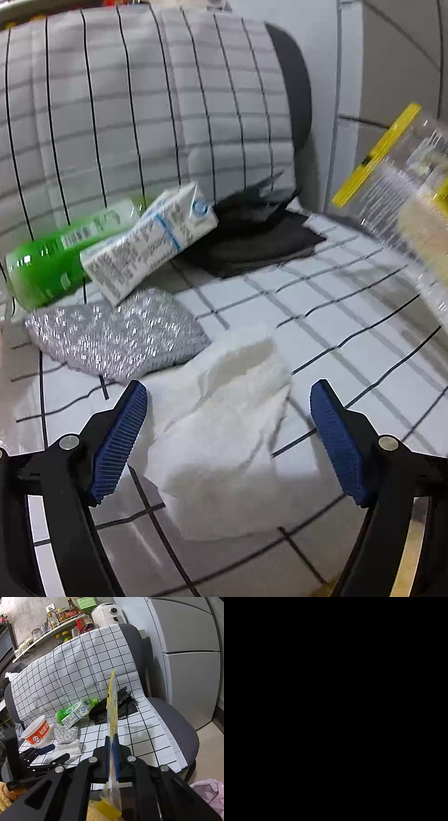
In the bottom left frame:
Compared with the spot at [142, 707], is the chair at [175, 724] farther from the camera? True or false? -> False
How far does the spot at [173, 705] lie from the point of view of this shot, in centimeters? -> Around 48.9 centimeters
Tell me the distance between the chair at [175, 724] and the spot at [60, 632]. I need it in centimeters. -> Around 100.4 centimeters
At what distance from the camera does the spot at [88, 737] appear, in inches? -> Around 12.3 inches
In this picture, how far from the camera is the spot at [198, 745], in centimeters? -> Around 17.7 centimeters
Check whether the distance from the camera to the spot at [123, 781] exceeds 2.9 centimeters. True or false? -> True
